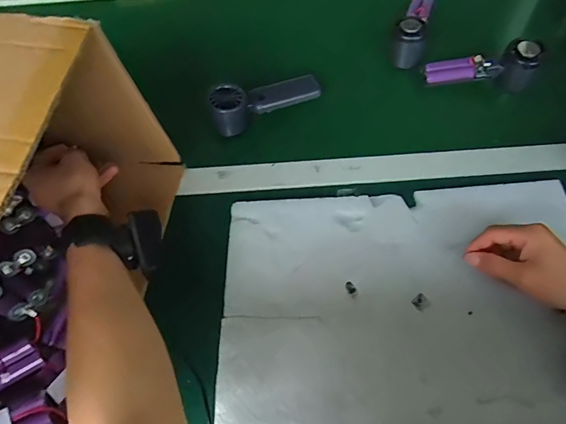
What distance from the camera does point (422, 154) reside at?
50.1 centimetres

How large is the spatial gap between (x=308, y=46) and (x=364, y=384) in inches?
33.91

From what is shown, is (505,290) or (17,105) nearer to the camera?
(17,105)

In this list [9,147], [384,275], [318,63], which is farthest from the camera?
[318,63]

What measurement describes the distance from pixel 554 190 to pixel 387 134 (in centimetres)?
68.7

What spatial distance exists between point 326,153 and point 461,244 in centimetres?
89.1

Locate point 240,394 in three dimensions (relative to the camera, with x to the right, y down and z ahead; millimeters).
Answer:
(-40, 179, 388)

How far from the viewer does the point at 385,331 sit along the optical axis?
39.5 cm

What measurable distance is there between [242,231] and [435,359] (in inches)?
9.94

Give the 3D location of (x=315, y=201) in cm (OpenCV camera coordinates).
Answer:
(4.0, -1.3, 47.4)

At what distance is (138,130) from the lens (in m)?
0.47

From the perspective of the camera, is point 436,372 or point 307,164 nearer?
point 436,372

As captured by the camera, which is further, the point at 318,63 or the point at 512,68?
the point at 318,63

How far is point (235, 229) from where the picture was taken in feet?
1.54

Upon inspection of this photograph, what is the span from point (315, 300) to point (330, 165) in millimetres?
185

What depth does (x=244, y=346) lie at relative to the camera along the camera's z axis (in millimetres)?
405

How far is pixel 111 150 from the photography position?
510mm

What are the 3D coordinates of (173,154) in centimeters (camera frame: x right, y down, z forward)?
(-13.8, -7.3, 51.2)

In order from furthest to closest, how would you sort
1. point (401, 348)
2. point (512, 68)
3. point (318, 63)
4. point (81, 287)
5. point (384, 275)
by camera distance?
point (318, 63) → point (512, 68) → point (384, 275) → point (401, 348) → point (81, 287)

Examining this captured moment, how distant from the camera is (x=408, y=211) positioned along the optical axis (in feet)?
1.48

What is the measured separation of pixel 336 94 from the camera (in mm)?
1096

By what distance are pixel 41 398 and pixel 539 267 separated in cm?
48.0

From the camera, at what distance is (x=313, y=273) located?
1.430 ft
